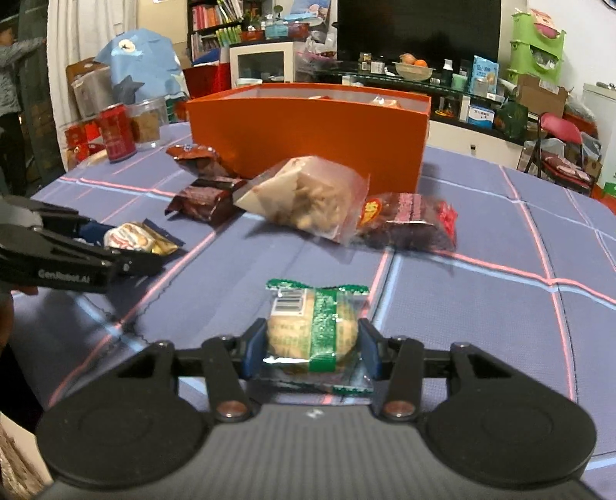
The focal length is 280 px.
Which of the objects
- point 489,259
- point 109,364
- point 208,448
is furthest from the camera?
point 489,259

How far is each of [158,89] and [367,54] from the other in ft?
3.762

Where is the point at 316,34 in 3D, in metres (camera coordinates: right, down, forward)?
(-0.010, -1.528, 1.550)

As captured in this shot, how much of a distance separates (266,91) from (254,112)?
18.9 centimetres

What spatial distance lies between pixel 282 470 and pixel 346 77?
1.728 metres

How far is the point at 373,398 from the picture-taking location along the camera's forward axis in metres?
0.122

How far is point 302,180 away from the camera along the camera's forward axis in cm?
22.4

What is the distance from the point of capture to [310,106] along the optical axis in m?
0.252

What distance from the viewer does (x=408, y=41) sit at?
50.73 inches

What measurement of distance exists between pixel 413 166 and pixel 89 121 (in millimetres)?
2050

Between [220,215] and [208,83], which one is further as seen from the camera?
[208,83]

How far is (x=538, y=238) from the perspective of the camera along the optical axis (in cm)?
25.4

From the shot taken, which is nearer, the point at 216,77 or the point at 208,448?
the point at 208,448

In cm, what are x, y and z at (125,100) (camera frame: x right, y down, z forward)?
(-97.9, -79.0, 105.6)

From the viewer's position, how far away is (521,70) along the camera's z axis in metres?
1.134

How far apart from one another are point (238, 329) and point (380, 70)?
1.643 m

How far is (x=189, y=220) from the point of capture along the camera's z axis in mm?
269

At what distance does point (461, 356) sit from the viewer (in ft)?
0.262

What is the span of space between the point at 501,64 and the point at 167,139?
2.030 m

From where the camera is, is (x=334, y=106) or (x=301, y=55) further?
(x=301, y=55)

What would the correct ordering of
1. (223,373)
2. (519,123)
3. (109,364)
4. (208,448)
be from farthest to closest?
(519,123), (109,364), (223,373), (208,448)

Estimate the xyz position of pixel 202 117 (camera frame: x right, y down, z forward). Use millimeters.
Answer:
(-142, -170, 306)

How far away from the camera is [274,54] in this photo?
1.476m
